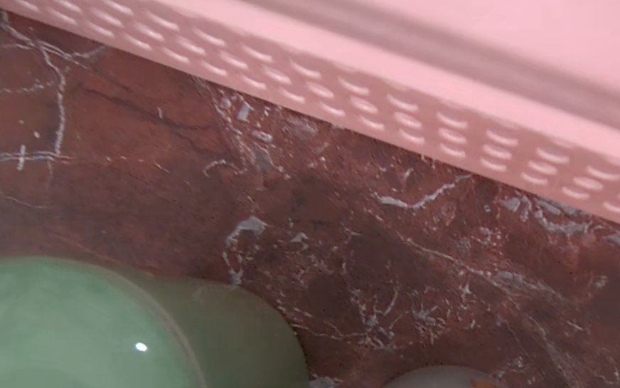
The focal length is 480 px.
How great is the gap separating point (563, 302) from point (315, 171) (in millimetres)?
107

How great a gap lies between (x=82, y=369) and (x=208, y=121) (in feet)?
0.407

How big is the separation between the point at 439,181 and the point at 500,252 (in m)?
0.035

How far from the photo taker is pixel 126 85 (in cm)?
22.6

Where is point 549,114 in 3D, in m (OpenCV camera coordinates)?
(0.051, -0.016, 0.097)

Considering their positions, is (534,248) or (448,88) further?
(534,248)

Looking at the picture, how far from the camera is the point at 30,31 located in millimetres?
242

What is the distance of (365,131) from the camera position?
18.2 centimetres

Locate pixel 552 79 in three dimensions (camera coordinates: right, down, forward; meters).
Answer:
(0.094, -0.043, 0.178)

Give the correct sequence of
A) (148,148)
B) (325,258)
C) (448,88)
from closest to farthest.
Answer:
(448,88) < (325,258) < (148,148)

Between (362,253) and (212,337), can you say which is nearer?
(212,337)

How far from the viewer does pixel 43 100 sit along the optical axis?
234 mm

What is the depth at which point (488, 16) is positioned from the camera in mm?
190

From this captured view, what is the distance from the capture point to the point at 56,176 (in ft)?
0.741

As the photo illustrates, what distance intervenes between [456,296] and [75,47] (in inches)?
7.11

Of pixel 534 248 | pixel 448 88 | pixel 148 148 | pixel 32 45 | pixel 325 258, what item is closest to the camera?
pixel 448 88

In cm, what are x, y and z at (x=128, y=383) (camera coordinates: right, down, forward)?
(-3.4, 3.5, 10.2)

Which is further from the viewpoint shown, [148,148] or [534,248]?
[148,148]

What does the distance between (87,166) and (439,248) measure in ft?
0.469

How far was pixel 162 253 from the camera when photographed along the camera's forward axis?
0.207 m

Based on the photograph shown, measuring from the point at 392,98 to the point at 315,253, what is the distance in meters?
0.072

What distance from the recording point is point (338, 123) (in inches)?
7.45

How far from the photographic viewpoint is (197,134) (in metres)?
0.214
